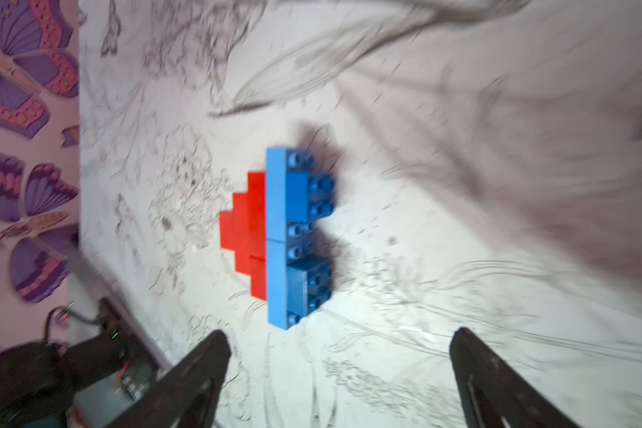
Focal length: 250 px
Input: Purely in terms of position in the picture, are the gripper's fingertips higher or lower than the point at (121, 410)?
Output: higher
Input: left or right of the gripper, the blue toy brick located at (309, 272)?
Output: left
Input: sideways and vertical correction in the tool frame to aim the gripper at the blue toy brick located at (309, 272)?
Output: 2.3 cm to the left, then 3.3 cm down
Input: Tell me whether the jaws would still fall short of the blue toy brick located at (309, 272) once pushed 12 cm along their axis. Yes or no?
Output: no
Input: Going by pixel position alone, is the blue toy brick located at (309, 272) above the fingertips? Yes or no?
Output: yes
